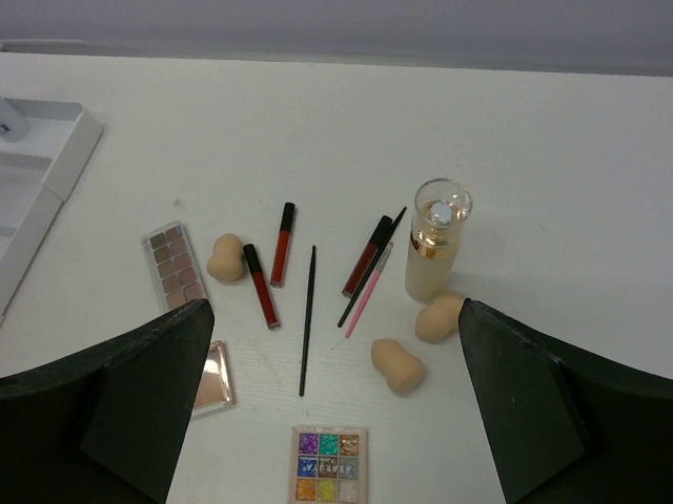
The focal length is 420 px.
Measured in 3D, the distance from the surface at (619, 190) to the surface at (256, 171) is 16.9 inches.
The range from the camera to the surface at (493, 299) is 16.8 inches.
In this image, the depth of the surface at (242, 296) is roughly 18.1 inches.
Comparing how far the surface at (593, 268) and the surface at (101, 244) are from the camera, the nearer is the surface at (593, 268).
